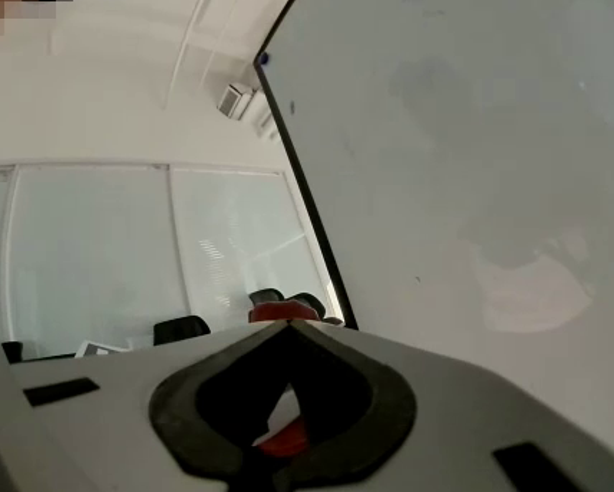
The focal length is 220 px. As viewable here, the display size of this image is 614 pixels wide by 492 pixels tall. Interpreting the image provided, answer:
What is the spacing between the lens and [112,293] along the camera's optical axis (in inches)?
41.27

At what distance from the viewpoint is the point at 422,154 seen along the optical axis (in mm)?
195

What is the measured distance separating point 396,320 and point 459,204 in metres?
0.15

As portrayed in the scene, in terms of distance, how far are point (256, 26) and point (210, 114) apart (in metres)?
1.10

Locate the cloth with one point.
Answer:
(284, 310)

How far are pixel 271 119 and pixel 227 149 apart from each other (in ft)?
2.21

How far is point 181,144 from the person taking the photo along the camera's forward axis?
62.35 inches

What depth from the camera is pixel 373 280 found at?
0.888 feet

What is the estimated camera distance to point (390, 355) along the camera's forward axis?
8.2cm

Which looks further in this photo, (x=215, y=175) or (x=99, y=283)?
(x=215, y=175)

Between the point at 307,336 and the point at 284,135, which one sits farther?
the point at 284,135

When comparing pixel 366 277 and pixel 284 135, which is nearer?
pixel 366 277

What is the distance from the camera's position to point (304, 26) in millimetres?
259

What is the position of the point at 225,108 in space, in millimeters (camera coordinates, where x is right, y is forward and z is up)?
(-859, 1922, 1464)

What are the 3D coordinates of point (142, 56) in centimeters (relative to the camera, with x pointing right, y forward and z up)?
(-168.9, 134.2, 191.8)

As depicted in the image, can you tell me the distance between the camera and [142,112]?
139.4 cm

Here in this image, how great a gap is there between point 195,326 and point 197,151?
1456 millimetres

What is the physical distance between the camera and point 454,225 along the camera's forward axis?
187mm
